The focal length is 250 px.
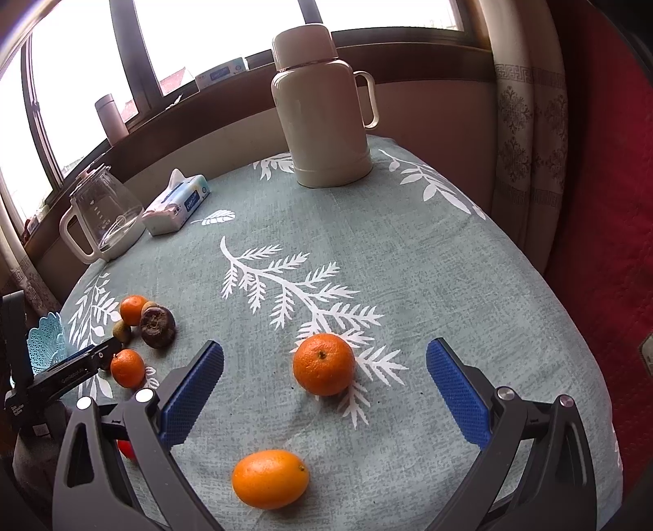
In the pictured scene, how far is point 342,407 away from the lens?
144 millimetres

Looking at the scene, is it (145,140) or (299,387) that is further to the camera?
(145,140)

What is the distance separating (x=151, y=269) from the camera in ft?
1.03

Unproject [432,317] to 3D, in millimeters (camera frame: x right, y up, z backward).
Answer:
(81, -35, -173)

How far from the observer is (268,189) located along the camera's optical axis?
0.40 metres

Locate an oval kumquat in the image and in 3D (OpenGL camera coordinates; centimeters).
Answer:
(270, 478), at (-2.7, -10.7, -9.4)

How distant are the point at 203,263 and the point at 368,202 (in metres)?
0.22

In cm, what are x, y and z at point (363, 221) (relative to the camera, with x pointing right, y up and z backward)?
(4.3, 5.4, -27.3)

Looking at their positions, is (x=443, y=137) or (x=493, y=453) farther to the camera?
(x=443, y=137)

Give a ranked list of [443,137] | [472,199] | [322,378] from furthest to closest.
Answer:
[472,199] → [443,137] → [322,378]

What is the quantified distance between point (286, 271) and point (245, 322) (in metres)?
0.07

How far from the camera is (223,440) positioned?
13.9 centimetres

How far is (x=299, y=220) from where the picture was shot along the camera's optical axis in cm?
30.1

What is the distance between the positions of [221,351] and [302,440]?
8.2 centimetres

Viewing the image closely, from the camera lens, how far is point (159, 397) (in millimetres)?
65

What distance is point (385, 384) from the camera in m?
0.15

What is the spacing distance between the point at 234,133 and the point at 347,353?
586mm

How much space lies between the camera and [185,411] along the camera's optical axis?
0.229ft

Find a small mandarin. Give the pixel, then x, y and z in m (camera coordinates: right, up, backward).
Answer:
[323,364], at (0.000, -0.054, -0.139)
